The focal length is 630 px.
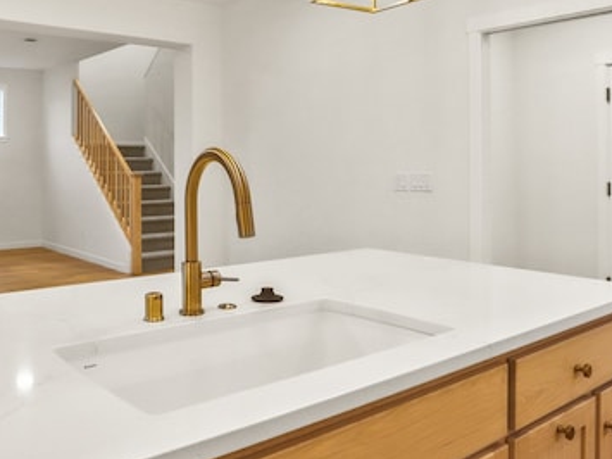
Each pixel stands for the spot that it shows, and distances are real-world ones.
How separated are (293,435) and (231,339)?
514 millimetres

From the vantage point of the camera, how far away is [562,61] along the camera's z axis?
16.1 feet

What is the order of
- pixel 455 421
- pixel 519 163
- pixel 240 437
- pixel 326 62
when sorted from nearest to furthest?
pixel 240 437
pixel 455 421
pixel 326 62
pixel 519 163

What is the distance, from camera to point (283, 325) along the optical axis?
60.8 inches

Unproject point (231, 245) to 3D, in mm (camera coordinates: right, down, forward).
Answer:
(-658, 135, 5466)

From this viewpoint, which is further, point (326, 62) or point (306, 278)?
point (326, 62)

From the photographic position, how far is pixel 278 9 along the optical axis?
4682 millimetres

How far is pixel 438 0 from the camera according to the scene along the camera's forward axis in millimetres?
3668

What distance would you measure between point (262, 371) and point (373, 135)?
2.84 meters

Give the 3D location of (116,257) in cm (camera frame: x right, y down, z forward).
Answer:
(-214, 31, 692)

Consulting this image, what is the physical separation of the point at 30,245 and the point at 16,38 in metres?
3.48

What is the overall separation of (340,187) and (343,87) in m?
0.69

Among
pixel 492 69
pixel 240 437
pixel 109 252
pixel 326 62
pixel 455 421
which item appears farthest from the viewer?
pixel 109 252

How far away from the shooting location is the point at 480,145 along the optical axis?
11.6 feet

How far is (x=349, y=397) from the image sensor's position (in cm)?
97

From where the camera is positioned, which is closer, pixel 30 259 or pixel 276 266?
pixel 276 266

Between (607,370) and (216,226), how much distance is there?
4.08 meters

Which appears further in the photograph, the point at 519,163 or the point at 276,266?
the point at 519,163

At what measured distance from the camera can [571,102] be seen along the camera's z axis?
194 inches

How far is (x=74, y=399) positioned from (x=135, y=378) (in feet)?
1.18

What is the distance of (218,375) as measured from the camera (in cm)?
139

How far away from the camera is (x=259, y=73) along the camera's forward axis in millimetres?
4923

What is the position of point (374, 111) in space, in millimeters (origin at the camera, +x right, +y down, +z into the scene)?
(440, -774, 4074)
